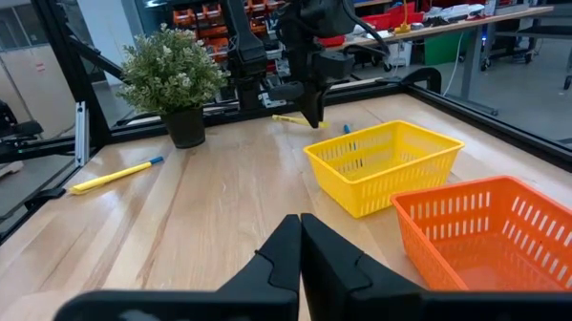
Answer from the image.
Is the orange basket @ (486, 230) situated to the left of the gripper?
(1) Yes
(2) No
(2) No
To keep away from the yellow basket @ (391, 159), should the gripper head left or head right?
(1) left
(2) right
(1) left
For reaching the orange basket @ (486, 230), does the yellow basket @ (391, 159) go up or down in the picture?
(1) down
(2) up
(1) down
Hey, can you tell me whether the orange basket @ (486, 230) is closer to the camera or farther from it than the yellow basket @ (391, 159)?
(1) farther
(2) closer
(2) closer
